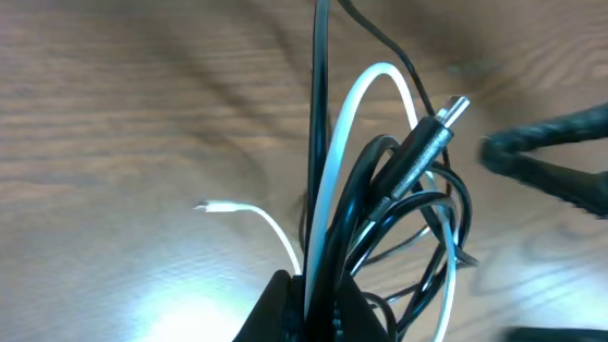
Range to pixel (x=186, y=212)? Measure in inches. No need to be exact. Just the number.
12

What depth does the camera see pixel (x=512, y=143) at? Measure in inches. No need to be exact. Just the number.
6

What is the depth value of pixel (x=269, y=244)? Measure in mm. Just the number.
326

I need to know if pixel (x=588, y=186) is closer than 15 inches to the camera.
yes

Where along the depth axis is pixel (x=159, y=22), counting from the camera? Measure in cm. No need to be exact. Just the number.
30

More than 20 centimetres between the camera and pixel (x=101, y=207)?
yes

